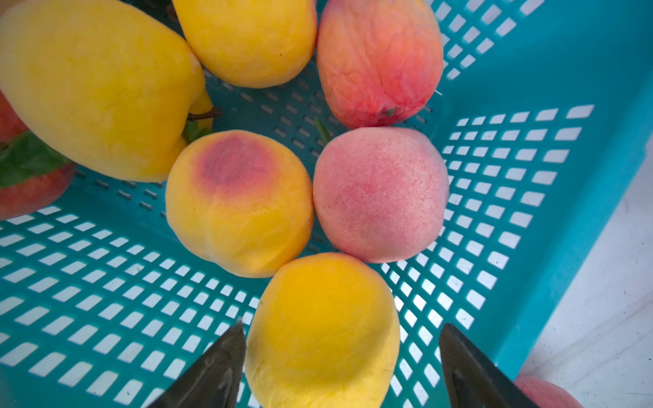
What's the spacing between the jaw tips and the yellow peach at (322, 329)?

0.007 meters

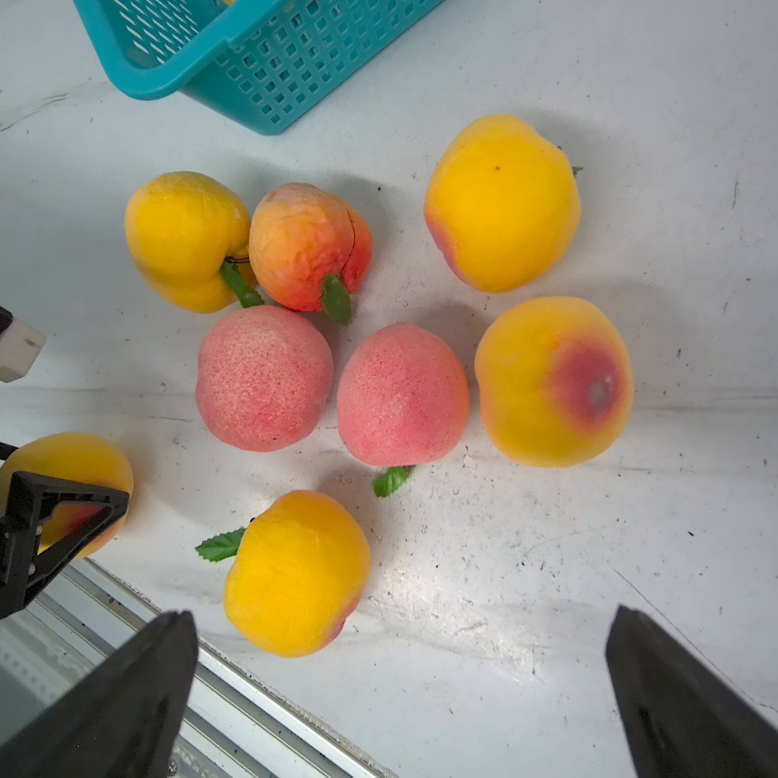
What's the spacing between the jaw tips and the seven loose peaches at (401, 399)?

0.121 meters

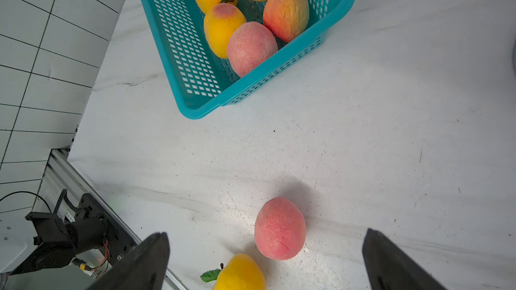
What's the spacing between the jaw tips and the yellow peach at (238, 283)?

0.236 meters

